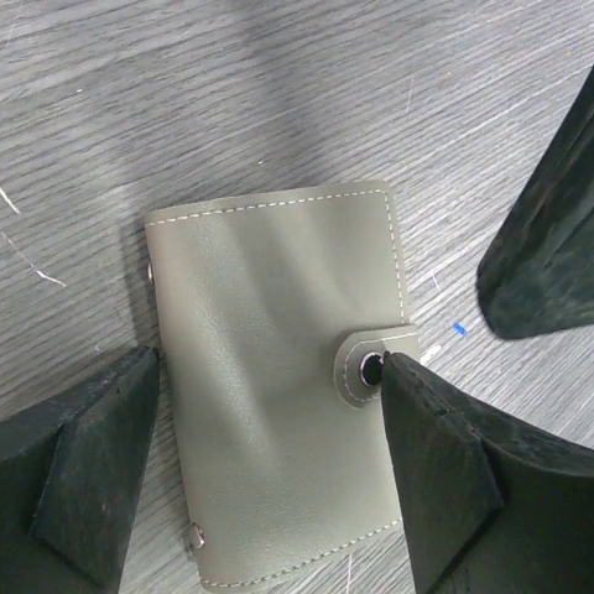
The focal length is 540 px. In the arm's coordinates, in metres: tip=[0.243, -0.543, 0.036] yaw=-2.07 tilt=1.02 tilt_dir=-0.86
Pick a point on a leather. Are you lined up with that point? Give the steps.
Leather: at (277, 265)
Going straight down, the gripper lands at: (267, 364)
Error right in the picture ≈ -0.002 m
Error up in the picture ≈ 0.026 m
Picture right, in the arm's axes = (cos(yaw), sin(yaw)) = (cos(-2.07), sin(-2.07)) = (-0.479, -0.878)
Picture up, in the arm's axes = (-sin(yaw), cos(yaw)) = (0.878, -0.479)
Move = error right × picture right + error up × picture up = -0.002 × (-0.479, -0.878) + 0.026 × (0.878, -0.479) = (0.024, -0.011) m
Target = tip + move = (0.243, -0.543) + (0.024, -0.011) = (0.267, -0.554) m
Length of the move = √(0.024² + (-0.011)²) = 0.026 m
Lined up (within 0.02 m)? 0.026 ≥ 0.02, so no
